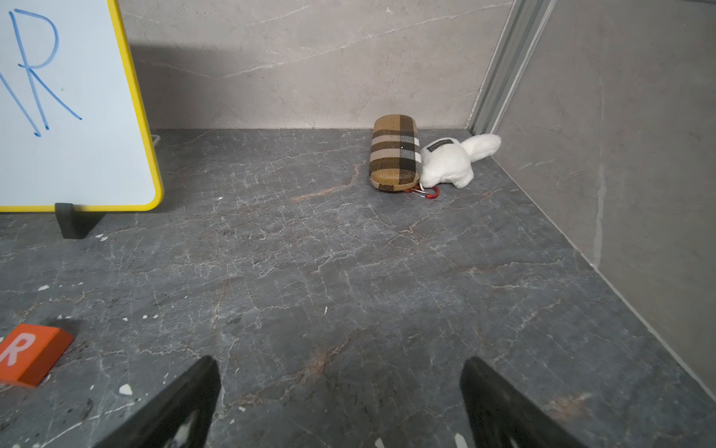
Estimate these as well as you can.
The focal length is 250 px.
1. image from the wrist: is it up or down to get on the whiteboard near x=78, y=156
up
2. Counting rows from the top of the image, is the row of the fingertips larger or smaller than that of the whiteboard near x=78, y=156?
larger
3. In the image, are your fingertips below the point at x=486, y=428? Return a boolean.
false
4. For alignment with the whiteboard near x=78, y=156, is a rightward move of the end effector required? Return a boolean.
false
